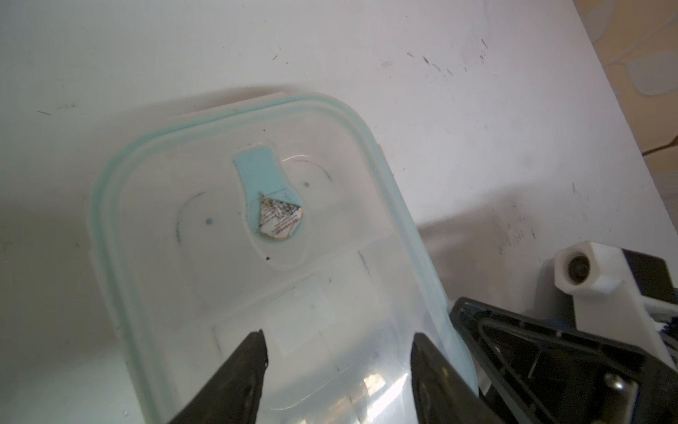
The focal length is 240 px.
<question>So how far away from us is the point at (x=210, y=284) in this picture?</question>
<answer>Looks like 15.7 cm.</answer>
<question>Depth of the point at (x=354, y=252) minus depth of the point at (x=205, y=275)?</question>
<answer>3.1 cm behind.</answer>
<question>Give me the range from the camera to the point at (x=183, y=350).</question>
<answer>It's roughly 14.6 cm from the lens.</answer>
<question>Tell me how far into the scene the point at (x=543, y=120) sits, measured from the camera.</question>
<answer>Estimated at 28.8 cm.</answer>
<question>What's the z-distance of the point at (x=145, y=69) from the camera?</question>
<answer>Maybe 17.2 cm.</answer>
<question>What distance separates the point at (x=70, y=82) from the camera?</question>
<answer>Its depth is about 15.7 cm.</answer>
